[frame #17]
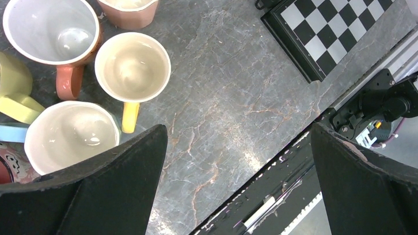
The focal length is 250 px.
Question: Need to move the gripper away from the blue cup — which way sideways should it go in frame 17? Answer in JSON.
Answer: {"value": "right"}

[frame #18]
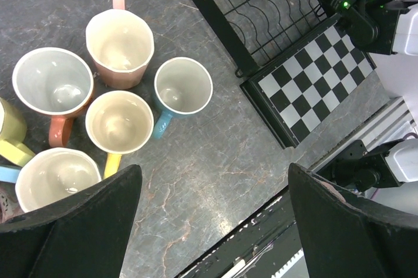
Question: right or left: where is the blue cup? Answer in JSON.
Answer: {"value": "left"}

